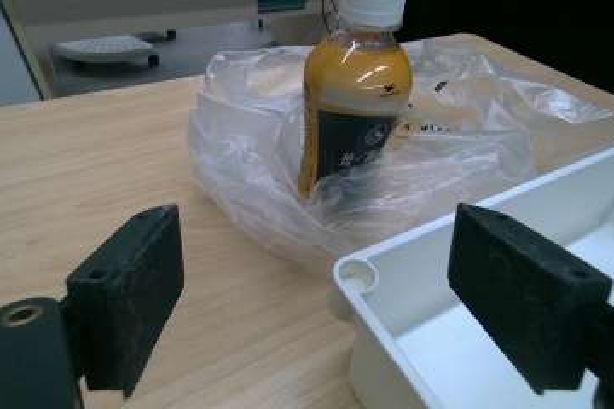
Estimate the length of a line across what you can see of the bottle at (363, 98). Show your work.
Actual span ≈ 5.2 cm
Edge pixels: (304, 96), (407, 101)
Span in pixels = √((407 − 304)² + (101 − 96)²) = 103 px
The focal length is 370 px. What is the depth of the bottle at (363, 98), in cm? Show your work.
Distance = focal length × actual span / span in pixels = 370 × 5.2 / 103 = 18.7 cm
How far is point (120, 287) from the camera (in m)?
0.066
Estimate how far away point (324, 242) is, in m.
0.168
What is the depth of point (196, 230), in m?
0.271
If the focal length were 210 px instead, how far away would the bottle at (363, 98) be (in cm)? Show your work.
Distance = focal length × actual span / span in pixels = 210 × 5.2 / 103 = 10.6 cm
